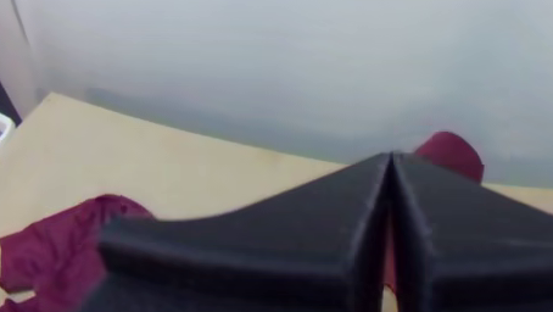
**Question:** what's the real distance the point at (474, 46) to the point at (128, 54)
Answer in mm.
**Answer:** 679 mm or so.

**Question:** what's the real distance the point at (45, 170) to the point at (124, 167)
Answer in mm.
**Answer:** 182 mm or so.

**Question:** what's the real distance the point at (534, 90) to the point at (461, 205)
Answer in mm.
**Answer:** 546 mm or so.

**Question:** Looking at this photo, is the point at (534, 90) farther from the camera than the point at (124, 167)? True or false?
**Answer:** False

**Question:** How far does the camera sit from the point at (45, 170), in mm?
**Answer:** It's roughly 683 mm from the lens.

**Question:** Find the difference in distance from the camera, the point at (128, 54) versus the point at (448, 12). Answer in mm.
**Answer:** Around 369 mm, I think.

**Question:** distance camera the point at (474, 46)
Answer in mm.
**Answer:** 485 mm or so.

